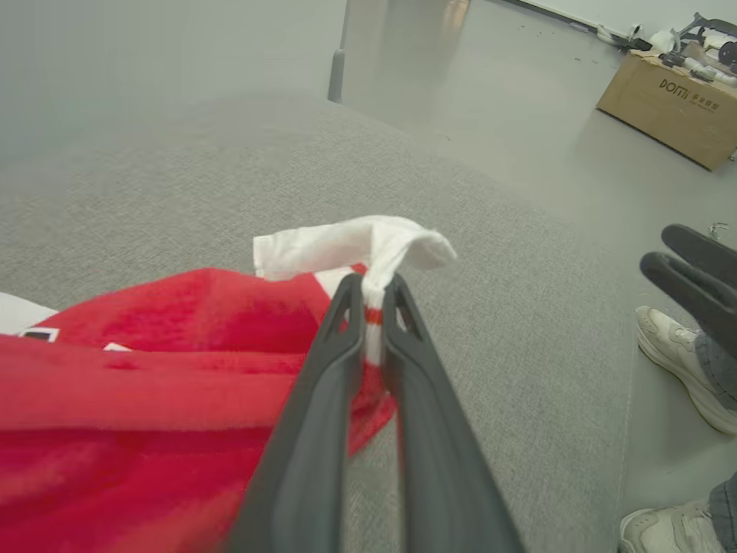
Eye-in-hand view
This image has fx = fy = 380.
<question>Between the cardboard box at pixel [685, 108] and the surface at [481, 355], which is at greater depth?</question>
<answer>The cardboard box at pixel [685, 108].</answer>
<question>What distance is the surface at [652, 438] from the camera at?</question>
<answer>It's about 0.64 m away.</answer>
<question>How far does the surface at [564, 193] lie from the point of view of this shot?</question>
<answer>That's 1.21 m.</answer>
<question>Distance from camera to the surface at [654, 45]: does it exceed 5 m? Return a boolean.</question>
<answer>false</answer>
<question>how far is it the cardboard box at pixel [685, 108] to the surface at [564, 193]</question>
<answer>Somewhere around 0.85 m.</answer>
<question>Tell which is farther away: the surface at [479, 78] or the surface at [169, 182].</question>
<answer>The surface at [479, 78], by depth.</answer>
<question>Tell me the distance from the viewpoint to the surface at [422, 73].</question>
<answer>Its depth is about 1.73 m.</answer>
